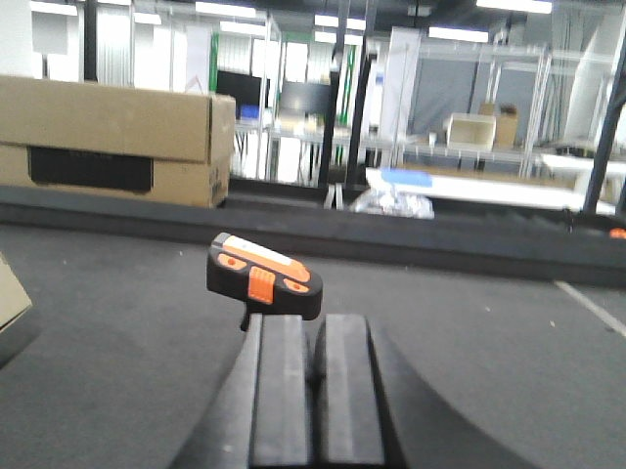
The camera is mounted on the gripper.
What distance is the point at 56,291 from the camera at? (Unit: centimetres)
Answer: About 71.4 cm.
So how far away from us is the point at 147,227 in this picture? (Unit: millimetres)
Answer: About 982 mm.
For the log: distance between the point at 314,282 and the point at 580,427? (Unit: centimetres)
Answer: About 33.6 cm.
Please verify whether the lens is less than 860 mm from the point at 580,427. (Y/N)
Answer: Y.
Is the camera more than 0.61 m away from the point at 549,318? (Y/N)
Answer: Y.
